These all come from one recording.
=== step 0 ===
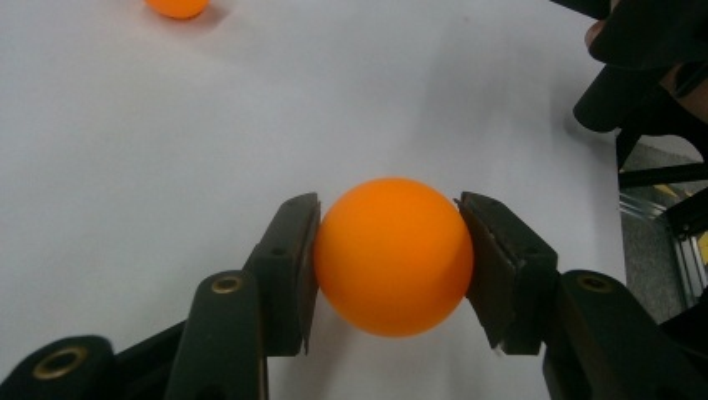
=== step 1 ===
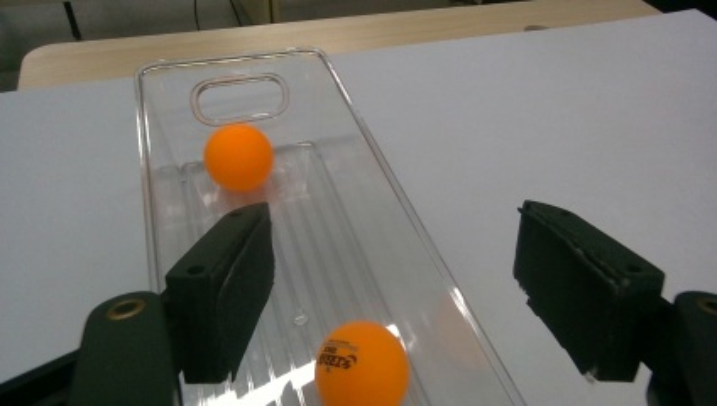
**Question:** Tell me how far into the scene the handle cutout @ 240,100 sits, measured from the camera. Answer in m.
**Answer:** Approximately 0.285 meters.

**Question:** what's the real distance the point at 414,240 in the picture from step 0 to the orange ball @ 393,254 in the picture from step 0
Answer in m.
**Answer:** About 0.005 meters apart.

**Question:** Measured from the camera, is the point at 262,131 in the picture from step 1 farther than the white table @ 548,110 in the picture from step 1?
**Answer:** no

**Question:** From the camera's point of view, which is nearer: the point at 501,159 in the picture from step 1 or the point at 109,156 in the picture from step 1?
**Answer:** The point at 109,156 in the picture from step 1 is in front.

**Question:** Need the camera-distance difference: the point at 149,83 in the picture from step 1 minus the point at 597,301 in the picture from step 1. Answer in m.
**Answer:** Just about 0.125 meters.

